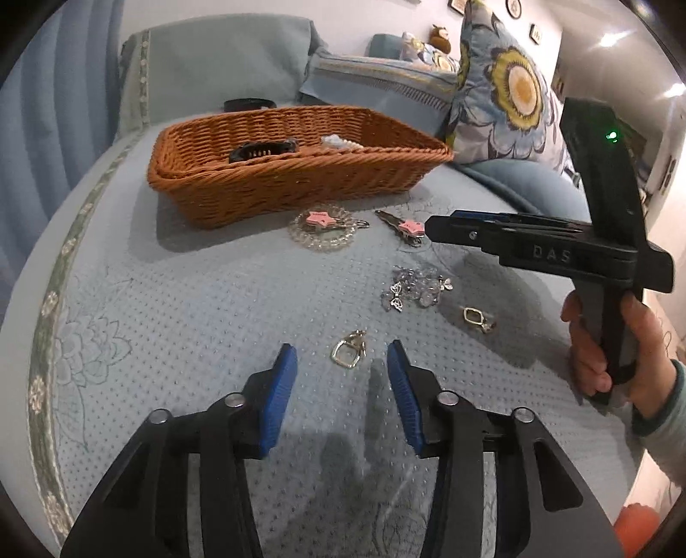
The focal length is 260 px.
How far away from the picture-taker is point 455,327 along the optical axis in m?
0.16

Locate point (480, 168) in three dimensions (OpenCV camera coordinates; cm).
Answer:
(26.3, -21.9, 41.9)

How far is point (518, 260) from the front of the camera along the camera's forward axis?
0.365 ft

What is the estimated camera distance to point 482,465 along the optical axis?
4.6cm

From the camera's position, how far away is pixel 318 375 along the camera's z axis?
0.13m

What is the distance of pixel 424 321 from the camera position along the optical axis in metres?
0.16

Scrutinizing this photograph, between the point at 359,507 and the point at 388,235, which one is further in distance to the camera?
the point at 388,235

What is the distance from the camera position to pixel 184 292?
0.485ft

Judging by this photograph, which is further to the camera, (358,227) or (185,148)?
(185,148)

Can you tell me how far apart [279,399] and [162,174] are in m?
0.15

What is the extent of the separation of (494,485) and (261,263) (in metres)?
0.20

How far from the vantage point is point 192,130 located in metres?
0.23

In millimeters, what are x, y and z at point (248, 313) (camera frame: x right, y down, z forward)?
(-54, 17, 145)

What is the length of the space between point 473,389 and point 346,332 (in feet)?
0.27

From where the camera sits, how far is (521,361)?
0.473 ft

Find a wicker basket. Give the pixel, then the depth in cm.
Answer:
(299, 180), 18.9 cm

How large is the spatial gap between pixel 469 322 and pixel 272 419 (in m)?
0.14

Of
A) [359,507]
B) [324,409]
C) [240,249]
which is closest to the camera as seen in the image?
[359,507]

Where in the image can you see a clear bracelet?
(323, 244)
